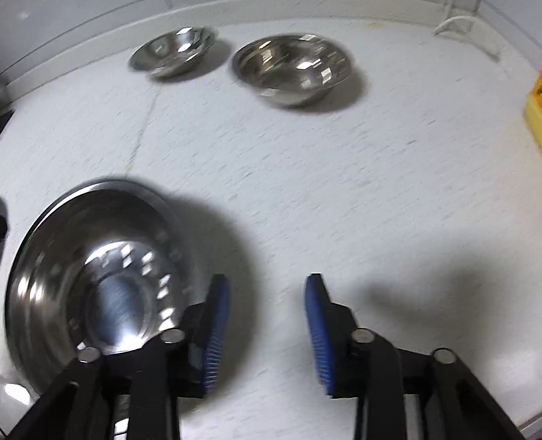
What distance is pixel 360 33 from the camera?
348 millimetres

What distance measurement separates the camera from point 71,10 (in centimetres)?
31.5

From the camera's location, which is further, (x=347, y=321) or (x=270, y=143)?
(x=270, y=143)

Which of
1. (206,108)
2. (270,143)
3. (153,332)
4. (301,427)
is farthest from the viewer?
(206,108)

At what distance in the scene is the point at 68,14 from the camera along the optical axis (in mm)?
321

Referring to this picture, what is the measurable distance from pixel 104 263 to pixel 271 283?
0.447ft

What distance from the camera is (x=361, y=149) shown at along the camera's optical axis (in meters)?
0.24

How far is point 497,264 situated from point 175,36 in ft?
1.56

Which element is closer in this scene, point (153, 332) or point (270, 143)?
point (153, 332)

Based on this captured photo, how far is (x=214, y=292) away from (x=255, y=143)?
0.17 meters

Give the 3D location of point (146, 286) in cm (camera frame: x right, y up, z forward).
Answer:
(-9.3, -5.1, 19.4)

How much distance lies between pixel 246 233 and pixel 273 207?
2.9 centimetres

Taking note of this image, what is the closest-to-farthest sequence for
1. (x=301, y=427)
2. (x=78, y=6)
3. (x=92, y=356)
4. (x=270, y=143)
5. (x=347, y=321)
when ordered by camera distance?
1. (x=92, y=356)
2. (x=347, y=321)
3. (x=301, y=427)
4. (x=270, y=143)
5. (x=78, y=6)

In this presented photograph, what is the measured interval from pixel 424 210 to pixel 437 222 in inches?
0.58

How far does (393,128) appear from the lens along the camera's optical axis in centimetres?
24.6

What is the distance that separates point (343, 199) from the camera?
215mm

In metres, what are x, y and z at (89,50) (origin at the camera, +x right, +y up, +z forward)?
(-0.351, 0.327, 0.393)

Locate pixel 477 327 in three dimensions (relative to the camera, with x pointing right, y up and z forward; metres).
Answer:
(0.151, -0.079, 0.154)

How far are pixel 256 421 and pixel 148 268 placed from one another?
135mm

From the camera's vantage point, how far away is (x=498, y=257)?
17.6cm

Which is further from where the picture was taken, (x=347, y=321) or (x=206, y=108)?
(x=206, y=108)

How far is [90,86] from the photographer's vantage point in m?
0.36

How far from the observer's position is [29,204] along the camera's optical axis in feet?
0.83
